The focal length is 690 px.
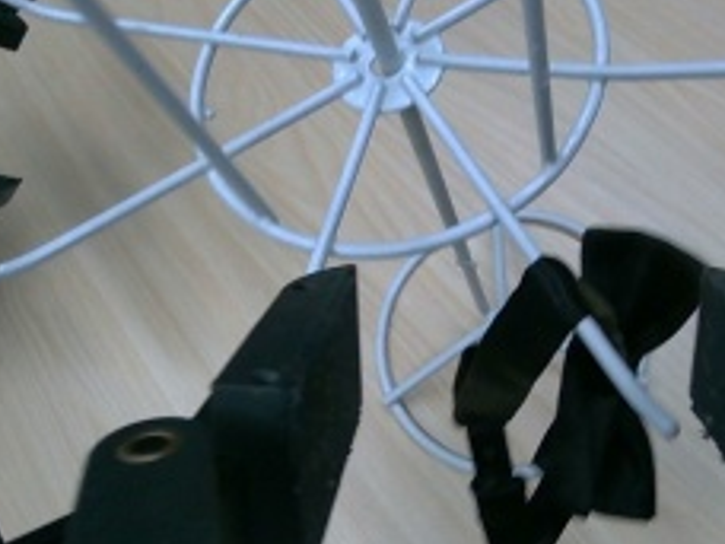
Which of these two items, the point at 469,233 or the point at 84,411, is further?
the point at 84,411

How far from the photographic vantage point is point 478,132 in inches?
15.34

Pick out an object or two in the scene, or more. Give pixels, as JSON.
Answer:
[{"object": "bow tie", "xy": [583, 421]}]

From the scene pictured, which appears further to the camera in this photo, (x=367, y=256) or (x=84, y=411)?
(x=84, y=411)

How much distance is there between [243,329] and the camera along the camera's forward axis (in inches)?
15.31

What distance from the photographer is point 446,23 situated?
0.536 feet

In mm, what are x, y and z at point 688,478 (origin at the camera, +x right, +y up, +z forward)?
(146, -93, 290)

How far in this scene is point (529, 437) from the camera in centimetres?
31.8

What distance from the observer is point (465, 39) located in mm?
417

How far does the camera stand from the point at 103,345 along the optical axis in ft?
1.355

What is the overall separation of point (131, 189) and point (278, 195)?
0.098 meters

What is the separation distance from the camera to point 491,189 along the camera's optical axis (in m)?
0.142

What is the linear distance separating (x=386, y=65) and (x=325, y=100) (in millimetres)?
17

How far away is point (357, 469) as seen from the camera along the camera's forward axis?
34.0cm

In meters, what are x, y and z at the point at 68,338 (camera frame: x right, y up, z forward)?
(-0.164, -0.038, 0.422)

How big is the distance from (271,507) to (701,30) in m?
0.395

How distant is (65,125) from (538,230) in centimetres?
32.3

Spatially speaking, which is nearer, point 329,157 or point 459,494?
point 459,494
